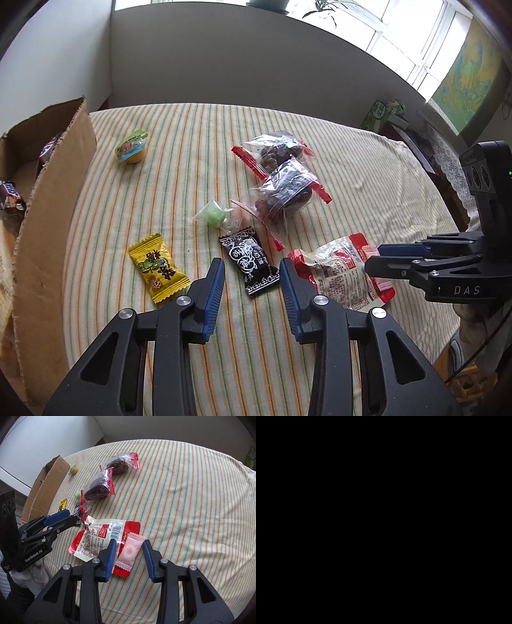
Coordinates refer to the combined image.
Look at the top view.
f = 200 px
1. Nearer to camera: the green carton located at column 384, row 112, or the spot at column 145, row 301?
The spot at column 145, row 301.
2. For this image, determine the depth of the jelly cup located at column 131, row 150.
14.9 cm.
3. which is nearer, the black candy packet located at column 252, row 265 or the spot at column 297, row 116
The black candy packet located at column 252, row 265.
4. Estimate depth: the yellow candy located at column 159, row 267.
11.3 cm.
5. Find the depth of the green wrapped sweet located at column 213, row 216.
14.2 cm.
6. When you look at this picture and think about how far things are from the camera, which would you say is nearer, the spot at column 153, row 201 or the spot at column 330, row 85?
The spot at column 153, row 201.
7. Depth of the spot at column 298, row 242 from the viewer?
16.0 cm.
